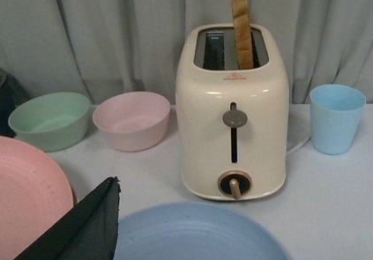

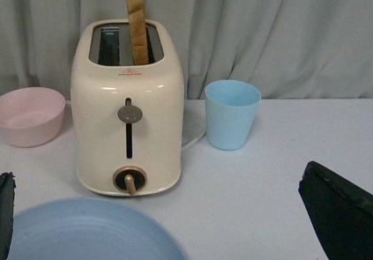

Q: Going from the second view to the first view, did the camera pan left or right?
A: left
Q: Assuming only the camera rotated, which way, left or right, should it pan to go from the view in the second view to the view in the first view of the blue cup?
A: left
